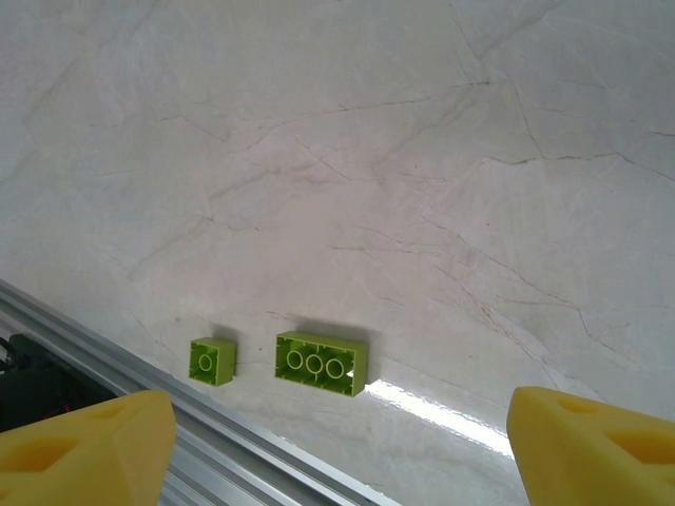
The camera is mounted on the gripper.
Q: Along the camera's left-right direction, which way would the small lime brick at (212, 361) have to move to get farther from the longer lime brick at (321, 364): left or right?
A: left
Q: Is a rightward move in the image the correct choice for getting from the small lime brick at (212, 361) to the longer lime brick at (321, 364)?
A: yes
